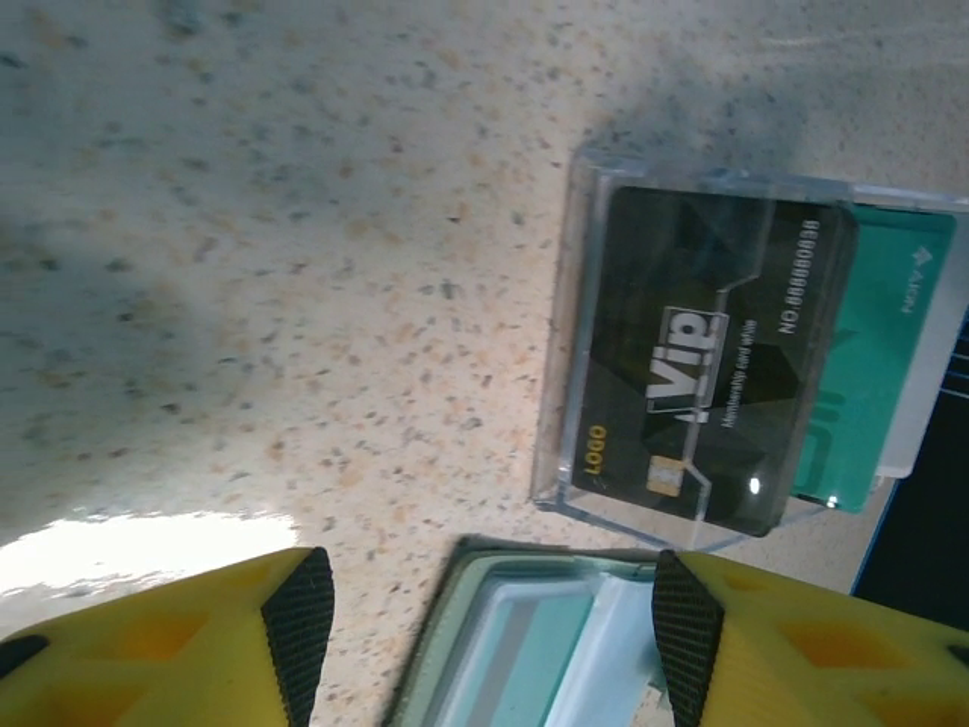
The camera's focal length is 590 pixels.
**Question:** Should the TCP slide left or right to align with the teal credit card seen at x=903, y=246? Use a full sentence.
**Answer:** The teal credit card seen at x=903, y=246 is positioned to the gripper's right.

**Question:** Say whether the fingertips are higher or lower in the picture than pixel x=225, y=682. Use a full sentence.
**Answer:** The fingertips are higher in the picture.

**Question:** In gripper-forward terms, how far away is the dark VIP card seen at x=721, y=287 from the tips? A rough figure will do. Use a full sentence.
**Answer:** The along-axis distance from the fingertips to the dark VIP card seen at x=721, y=287 works out to 0.07 m.

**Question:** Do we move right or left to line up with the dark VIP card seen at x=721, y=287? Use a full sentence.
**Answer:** With respect to the fingers, the dark VIP card seen at x=721, y=287 is located on the right.

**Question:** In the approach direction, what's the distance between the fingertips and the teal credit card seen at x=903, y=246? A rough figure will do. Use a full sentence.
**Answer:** The gripper's remaining advance to be level with the teal credit card seen at x=903, y=246 is 0.09 m.

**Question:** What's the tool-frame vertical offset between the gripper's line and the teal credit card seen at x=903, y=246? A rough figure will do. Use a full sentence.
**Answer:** In the wrist camera image, the vertical offset of the teal credit card seen at x=903, y=246 from the gripper's pointing line is 0.03 m up.

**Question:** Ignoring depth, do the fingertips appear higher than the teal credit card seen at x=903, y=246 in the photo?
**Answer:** No.

